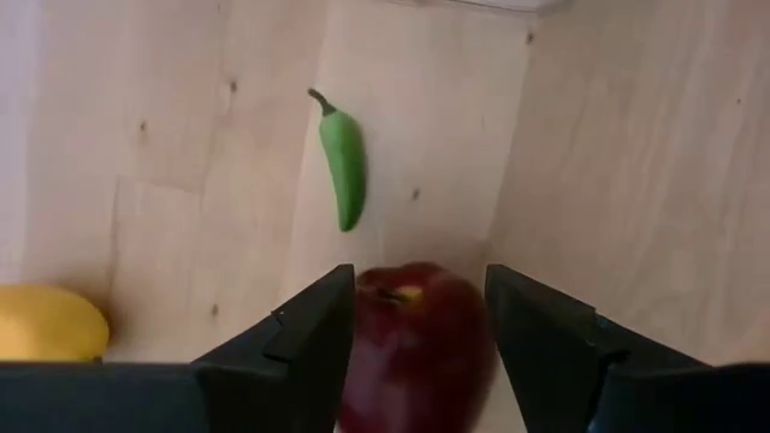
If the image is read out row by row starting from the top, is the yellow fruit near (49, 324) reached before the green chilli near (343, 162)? no
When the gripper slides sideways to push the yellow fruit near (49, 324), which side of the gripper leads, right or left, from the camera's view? left
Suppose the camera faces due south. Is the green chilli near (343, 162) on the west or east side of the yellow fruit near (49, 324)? west
